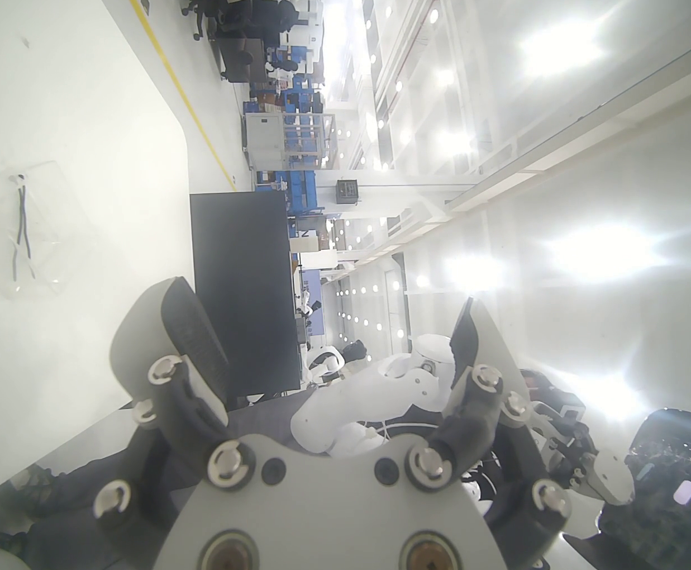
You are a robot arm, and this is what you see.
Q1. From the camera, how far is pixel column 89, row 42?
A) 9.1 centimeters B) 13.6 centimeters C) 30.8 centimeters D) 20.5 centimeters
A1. C)

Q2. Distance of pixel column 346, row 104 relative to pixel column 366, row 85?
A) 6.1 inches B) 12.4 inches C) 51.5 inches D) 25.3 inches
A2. D)

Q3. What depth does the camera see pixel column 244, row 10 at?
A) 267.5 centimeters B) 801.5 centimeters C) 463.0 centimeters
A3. A)

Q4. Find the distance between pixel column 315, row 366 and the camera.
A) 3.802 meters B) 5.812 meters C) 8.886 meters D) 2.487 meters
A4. D)

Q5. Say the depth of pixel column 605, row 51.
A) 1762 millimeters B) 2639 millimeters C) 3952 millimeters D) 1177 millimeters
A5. B)

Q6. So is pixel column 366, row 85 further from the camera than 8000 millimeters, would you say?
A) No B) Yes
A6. A)

